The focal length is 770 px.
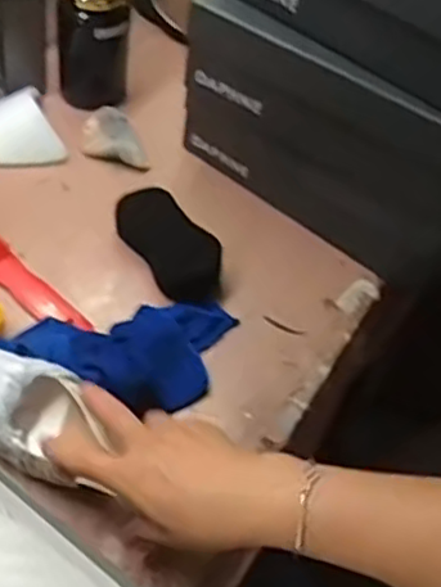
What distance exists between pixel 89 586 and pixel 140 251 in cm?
32.0

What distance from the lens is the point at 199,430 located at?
0.506 m

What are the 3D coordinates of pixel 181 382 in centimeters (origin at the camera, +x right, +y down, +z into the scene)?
(-3.3, 7.4, 64.4)

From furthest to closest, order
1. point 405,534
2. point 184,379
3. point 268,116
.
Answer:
point 268,116, point 184,379, point 405,534

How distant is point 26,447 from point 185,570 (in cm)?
14.6

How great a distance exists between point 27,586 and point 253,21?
0.487m

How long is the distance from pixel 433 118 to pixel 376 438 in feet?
2.251

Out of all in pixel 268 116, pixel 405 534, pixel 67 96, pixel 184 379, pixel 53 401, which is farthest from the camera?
pixel 67 96

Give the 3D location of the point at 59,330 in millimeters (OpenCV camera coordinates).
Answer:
(-137, 32, 646)

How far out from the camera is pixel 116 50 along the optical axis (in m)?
0.802

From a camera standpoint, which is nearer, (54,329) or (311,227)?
(54,329)

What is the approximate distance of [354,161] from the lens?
700mm

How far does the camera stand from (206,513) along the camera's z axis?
46.3cm

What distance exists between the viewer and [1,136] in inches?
30.90

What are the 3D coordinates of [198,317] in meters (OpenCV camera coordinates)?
(-0.021, 0.022, 0.698)

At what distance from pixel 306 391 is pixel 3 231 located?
330mm

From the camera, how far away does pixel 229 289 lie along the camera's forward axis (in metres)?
0.722

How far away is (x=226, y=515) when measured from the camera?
458 millimetres

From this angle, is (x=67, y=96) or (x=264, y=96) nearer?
(x=264, y=96)

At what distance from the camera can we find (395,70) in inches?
24.73

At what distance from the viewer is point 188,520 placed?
0.465 metres

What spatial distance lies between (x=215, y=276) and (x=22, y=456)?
246mm
